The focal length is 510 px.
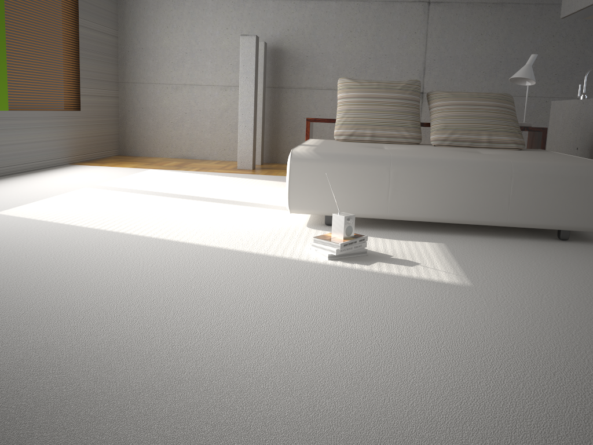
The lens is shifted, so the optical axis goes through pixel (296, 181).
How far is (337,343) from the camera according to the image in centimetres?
176

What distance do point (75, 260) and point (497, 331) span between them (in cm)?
198

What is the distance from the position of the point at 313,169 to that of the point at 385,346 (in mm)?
1810

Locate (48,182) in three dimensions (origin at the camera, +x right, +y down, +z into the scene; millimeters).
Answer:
(-2386, 12, 4933)

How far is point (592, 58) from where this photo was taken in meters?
6.83

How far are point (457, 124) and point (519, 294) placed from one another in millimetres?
2405

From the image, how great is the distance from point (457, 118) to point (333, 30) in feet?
10.5

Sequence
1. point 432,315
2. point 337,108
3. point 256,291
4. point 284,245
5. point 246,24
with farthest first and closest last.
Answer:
point 246,24
point 337,108
point 284,245
point 256,291
point 432,315

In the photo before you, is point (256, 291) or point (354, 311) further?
point (256, 291)

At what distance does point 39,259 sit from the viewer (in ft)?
8.37

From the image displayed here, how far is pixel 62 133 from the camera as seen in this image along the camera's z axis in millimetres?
6235

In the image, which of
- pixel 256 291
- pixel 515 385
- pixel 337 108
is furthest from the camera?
pixel 337 108

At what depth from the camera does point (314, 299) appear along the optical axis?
217 centimetres

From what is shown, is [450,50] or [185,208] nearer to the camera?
[185,208]

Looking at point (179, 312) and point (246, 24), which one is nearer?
point (179, 312)

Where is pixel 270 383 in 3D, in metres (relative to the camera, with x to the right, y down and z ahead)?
(-0.08, 0.59, 1.49)

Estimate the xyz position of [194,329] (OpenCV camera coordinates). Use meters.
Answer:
(-0.37, 0.53, 1.83)

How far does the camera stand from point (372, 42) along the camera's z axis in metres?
7.13

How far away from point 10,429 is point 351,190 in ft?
8.15

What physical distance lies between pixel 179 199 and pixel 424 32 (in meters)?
4.42

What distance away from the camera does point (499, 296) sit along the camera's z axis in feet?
7.52

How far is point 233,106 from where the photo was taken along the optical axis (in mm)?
7469

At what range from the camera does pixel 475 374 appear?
159 cm
